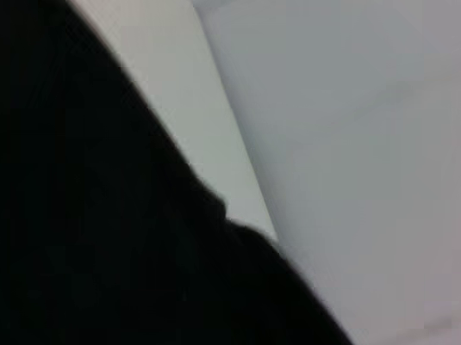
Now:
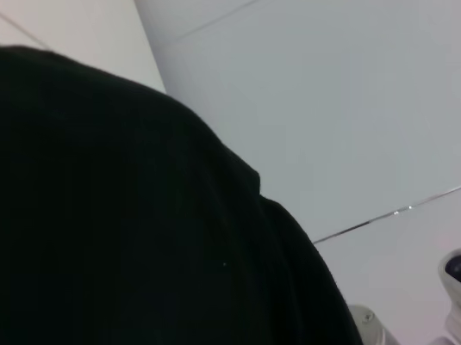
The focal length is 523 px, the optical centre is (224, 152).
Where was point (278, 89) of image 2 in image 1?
[359, 196]
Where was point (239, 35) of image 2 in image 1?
[323, 149]
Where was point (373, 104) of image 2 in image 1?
[447, 212]
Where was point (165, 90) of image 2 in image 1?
[260, 199]
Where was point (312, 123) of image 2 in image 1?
[392, 228]
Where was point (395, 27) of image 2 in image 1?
out of view
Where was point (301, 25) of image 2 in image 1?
[377, 141]
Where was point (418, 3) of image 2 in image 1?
out of view
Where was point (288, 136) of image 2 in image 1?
[370, 239]
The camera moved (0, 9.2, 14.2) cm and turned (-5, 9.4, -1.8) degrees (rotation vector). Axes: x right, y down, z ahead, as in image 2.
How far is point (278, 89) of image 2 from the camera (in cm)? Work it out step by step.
Same point in image 1: (359, 196)
Lens distortion: small
Corrected for the turn = (359, 196) rotated by (5, -9.4, 1.8) degrees = (269, 152)
Parallax in y = 152 - 89 = 63 px
Pixels from centre = 152 - 152 = 0 px
Depth = (focal length * move down - pixels from centre * move ahead) / parallax = (523 * 9.2 - 0 * 14.2) / 63 = (4811.6 - 0) / 63 = 4811.6 / 63 = 76.4 cm
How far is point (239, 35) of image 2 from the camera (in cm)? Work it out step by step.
Same point in image 1: (323, 149)
Lens distortion: small
Corrected for the turn = (323, 149) rotated by (5, -9.4, 1.8) degrees = (237, 105)
Parallax in y = 105 - 35 = 70 px
Pixels from centre = 105 - 152 = -47 px
Depth = (focal length * move down - pixels from centre * move ahead) / parallax = (523 * 9.2 - (-47) * 14.2) / 70 = (4811.6 - (-667.4)) / 70 = 5479 / 70 = 78.3 cm
